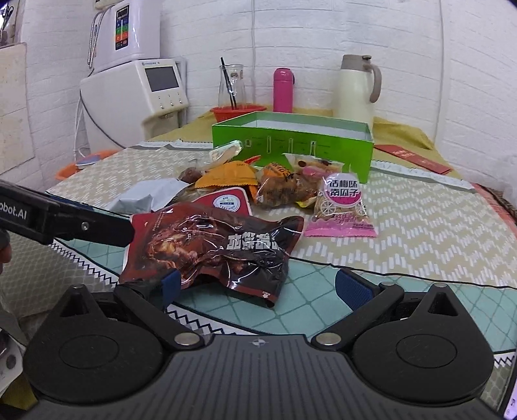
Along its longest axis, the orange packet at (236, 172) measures 60 mm.
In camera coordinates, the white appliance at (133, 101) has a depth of 694 mm.
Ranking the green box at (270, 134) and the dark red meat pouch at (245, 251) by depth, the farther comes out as the green box.
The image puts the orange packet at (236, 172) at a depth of 280 mm.
